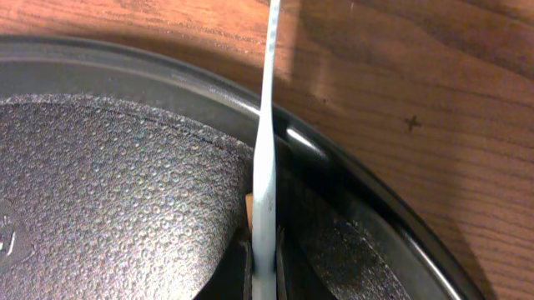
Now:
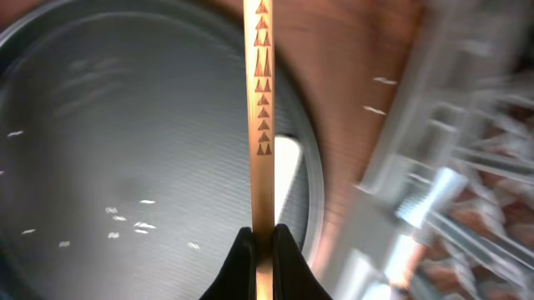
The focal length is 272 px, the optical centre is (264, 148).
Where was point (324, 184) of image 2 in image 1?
out of view
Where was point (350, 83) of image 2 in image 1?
out of view
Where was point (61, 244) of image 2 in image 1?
out of view
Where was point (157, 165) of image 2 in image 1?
out of view
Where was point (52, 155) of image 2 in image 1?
out of view
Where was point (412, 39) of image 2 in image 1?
out of view
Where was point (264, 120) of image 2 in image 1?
moved
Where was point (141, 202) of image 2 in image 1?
out of view
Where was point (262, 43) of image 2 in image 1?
moved
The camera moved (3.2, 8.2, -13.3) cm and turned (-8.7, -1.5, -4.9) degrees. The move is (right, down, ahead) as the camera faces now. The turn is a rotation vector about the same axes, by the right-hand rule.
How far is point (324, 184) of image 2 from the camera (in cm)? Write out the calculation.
Match in image 1: out of view, so can't triangulate
Depth by eye: about 24.0 cm
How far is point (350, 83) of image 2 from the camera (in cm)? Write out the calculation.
Match in image 1: out of view, so can't triangulate
Depth by eye: about 22.9 cm
